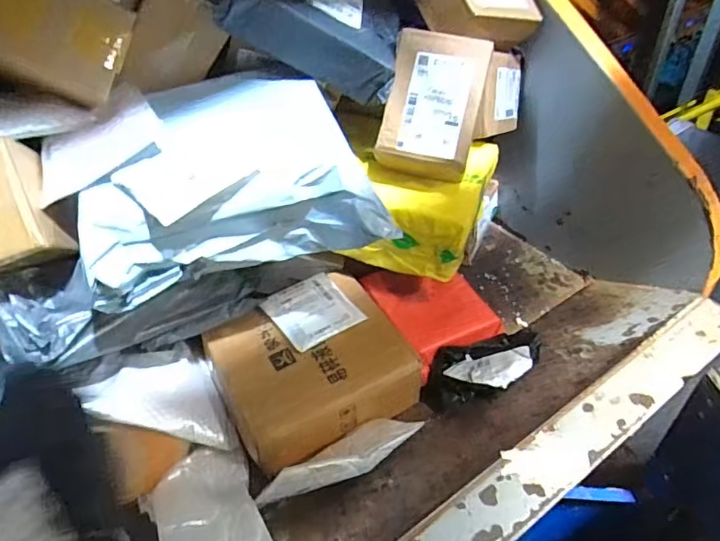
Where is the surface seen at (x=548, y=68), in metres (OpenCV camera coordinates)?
(0.292, -0.313, 0.816)

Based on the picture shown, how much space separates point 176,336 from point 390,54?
0.47 meters

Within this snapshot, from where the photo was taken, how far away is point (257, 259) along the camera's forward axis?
61.5cm

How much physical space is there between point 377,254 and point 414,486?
1.040 feet

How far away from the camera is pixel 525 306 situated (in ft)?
2.99

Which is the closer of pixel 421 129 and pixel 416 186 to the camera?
pixel 421 129

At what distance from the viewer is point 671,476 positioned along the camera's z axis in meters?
0.75

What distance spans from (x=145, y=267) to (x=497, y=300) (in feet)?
1.98

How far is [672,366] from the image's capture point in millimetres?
684

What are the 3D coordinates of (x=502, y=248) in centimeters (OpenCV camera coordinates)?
(27.9, -4.2, 103.3)

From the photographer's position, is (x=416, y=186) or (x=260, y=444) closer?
(x=260, y=444)

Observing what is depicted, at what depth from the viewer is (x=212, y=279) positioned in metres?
0.73

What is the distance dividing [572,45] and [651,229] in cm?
30.4

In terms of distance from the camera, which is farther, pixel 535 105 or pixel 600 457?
pixel 535 105

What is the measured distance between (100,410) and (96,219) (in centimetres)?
22.4

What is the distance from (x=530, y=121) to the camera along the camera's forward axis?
910 millimetres

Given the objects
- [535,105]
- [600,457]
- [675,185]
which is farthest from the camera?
[535,105]

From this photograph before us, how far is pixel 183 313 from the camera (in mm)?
699

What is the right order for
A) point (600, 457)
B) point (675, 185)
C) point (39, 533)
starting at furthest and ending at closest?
point (675, 185) → point (600, 457) → point (39, 533)

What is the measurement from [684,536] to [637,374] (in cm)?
31.1

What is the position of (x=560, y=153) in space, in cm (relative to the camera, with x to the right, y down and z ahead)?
(33.7, -19.7, 88.5)

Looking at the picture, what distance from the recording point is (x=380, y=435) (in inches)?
25.50

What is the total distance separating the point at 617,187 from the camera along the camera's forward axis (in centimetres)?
83.4
